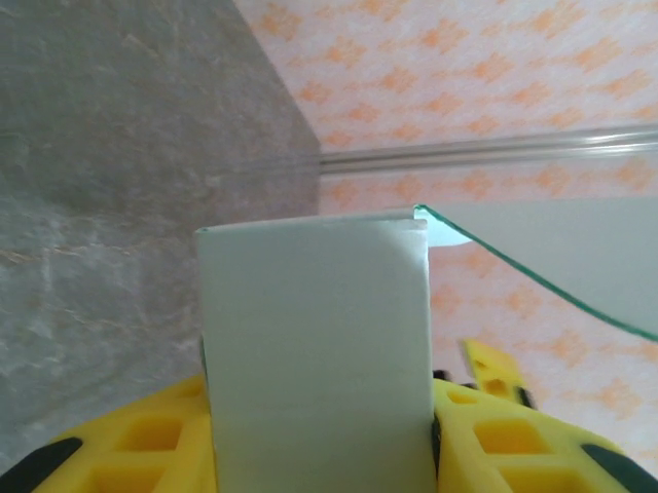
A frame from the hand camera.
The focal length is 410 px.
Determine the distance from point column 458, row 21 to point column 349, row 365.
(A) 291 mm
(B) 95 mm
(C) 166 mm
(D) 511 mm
(D)
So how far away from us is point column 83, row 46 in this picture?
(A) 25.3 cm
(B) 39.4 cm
(A)
